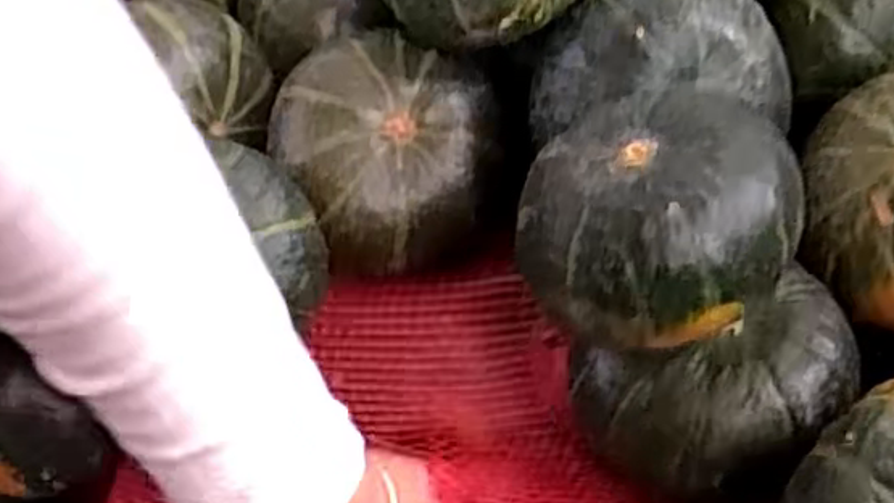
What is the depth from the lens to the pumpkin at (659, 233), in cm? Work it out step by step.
Edge pixels: (517, 216), (804, 216)
Physical span across the line of sight ≈ 9.3 cm
Span in pixels = 804 - 517 = 287 px
Focal length ≈ 1060 px
Depth = focal length · physical span / span in pixels = 1060 · 9.3 / 287 = 34.3 cm
